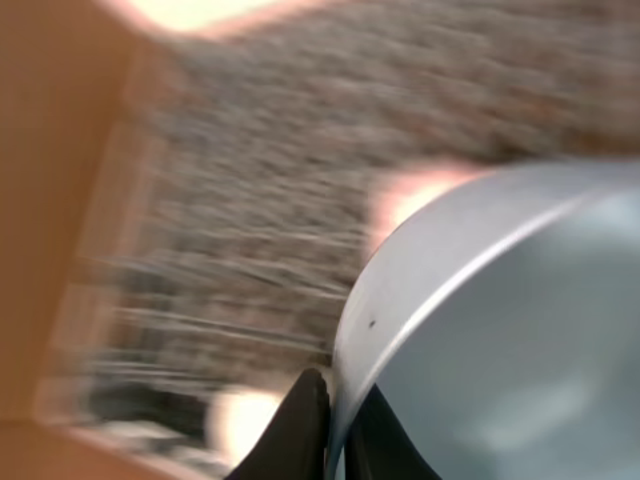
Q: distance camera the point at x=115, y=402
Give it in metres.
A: 0.495m
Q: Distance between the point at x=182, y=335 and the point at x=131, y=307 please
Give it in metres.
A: 0.088m
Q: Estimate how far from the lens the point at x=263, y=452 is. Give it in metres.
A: 0.061m
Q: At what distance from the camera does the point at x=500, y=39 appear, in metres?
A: 0.370m
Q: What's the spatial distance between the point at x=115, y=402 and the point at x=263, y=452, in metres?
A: 0.513m
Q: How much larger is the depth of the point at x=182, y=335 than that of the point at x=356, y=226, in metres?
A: 0.073m
